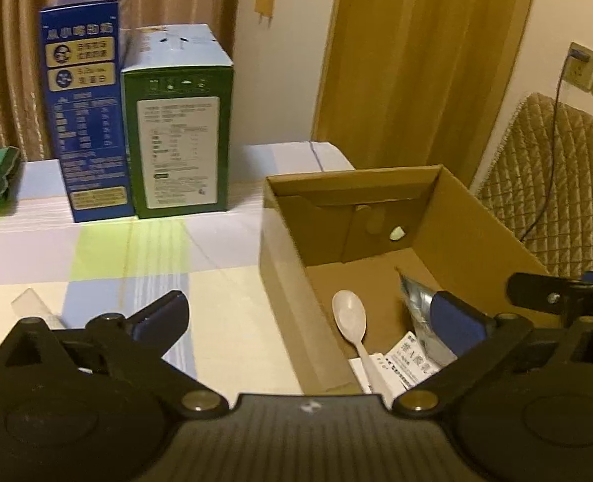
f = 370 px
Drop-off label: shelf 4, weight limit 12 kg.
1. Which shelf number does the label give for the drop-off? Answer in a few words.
Shelf 4
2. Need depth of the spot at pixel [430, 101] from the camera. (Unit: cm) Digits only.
71.0
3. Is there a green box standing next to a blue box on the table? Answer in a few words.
Yes, there is.
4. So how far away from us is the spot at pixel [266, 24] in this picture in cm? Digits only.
84.3
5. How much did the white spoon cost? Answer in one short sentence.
The photo doesn't show what the spoon cost, so I can't tell.
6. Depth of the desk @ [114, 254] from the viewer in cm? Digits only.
41.2
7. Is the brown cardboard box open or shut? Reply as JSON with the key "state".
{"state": "open"}
